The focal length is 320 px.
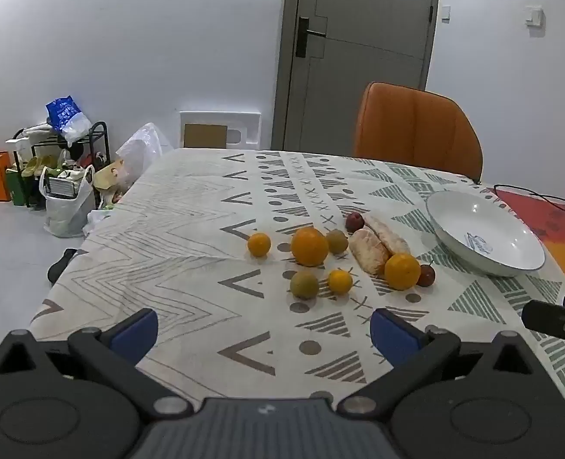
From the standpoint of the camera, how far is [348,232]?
413mm

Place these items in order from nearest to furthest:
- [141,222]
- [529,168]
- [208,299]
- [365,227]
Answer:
[208,299] → [141,222] → [365,227] → [529,168]

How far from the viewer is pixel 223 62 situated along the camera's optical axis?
62.31 inches

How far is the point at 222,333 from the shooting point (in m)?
0.255

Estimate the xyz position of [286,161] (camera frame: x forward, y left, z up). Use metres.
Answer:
(0.606, -0.008, 0.130)

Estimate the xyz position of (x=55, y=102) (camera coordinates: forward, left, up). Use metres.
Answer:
(1.391, 1.274, 0.732)

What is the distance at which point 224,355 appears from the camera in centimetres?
23.7

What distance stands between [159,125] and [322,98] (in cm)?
95.6

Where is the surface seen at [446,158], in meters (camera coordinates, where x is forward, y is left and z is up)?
(0.939, -0.535, 0.231)

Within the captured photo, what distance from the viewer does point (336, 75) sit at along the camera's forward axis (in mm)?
1673

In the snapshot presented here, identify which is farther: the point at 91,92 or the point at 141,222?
the point at 91,92

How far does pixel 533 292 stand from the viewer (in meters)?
0.344

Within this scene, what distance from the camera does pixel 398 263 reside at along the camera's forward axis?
12.60 inches

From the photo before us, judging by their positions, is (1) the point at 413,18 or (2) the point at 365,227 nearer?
(2) the point at 365,227

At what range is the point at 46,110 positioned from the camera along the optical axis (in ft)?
5.092

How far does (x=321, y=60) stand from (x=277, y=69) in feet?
0.841

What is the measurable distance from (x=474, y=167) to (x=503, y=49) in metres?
0.691

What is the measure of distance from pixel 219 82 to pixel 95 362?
5.958ft

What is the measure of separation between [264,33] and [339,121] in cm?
67.2

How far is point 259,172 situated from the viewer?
54.6 centimetres

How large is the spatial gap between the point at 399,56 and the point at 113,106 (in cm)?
171.7

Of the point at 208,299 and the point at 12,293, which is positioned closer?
the point at 208,299

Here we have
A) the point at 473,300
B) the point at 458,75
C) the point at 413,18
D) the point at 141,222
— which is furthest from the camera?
the point at 413,18
